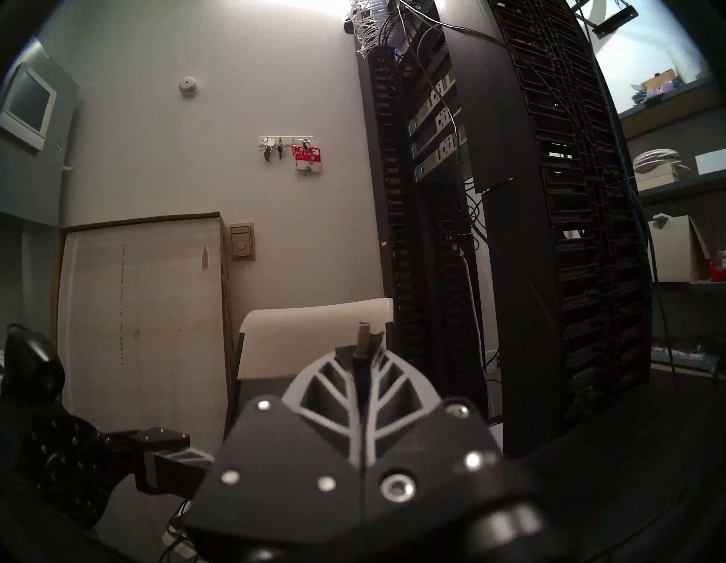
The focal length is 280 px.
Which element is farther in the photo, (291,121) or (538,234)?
(291,121)

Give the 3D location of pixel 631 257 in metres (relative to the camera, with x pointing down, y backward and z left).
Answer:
(-0.031, -0.429, -0.508)

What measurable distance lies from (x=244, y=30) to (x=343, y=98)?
55.8 centimetres

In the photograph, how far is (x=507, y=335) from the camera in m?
0.472

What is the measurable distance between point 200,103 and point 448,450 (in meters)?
1.342

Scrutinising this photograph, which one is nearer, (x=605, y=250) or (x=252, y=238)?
(x=605, y=250)

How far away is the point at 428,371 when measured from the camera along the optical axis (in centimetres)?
103.1

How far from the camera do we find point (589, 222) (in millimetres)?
399

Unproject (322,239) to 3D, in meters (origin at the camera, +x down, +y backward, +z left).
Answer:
(-0.140, -1.091, 0.147)

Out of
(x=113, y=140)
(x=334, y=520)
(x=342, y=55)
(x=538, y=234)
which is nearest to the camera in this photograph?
(x=334, y=520)

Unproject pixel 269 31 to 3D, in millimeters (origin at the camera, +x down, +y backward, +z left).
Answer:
(-1091, -1066, 401)

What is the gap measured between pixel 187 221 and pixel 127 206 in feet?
0.936

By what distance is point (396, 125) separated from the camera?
1.027m

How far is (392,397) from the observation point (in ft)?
0.280

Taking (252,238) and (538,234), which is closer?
(538,234)

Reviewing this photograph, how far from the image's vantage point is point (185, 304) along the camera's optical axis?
0.843 m

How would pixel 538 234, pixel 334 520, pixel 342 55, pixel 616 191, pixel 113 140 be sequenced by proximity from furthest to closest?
pixel 342 55 > pixel 113 140 > pixel 616 191 > pixel 538 234 > pixel 334 520

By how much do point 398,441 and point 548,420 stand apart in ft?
1.521

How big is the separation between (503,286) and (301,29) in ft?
4.621

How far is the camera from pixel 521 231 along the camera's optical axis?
420 millimetres

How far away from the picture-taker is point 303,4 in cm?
111.7

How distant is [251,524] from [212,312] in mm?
938

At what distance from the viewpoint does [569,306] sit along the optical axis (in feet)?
1.243
